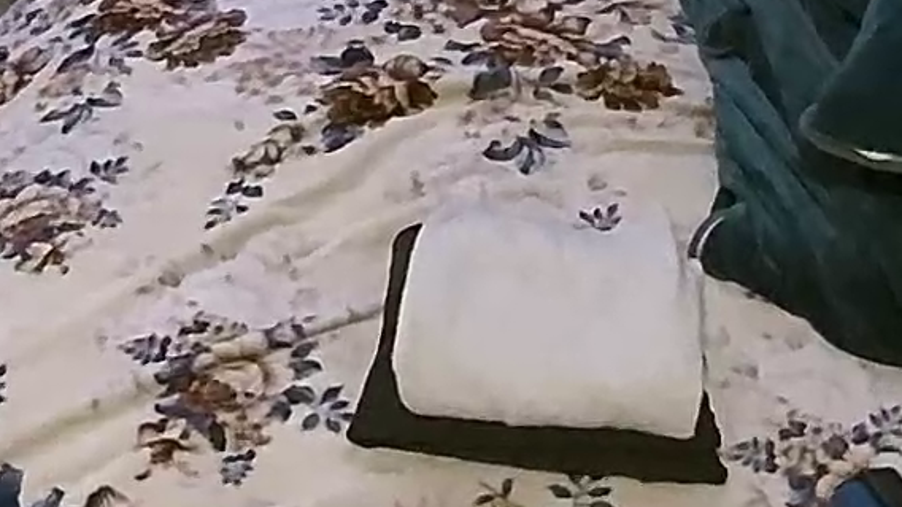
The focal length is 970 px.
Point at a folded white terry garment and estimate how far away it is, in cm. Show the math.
Position in the image: (547, 315)
Edges: (399, 305), (698, 329)
Span in pixels = √((698 − 399)² + (329 − 305)²) = 300 px
Actual span ≈ 24.9 cm
Distance from the camera = focal length × actual span ÷ span in pixels = 970 × 24.9 ÷ 300 = 80.5 cm
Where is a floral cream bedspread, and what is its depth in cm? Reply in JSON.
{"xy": [250, 221], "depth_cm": 98.2}
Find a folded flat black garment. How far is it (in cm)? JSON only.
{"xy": [539, 453], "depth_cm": 75.9}
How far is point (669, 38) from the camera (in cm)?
121.6
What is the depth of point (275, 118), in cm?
111.5
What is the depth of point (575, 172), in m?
1.035
